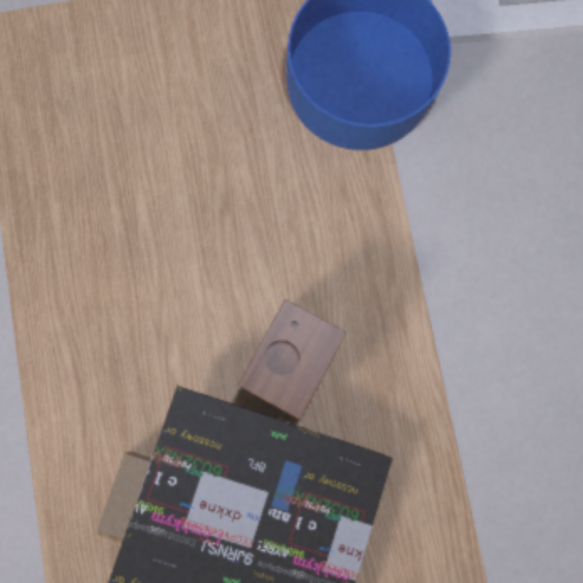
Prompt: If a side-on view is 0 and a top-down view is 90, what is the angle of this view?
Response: 81 deg

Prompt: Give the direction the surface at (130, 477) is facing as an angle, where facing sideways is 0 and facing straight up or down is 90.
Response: 90 deg

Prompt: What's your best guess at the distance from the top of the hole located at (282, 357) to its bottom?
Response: 0.008 meters

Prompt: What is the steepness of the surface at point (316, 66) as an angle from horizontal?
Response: 0 deg

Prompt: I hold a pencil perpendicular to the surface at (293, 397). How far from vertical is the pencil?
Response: 0 deg

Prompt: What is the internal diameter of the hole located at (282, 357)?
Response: 0.023 meters

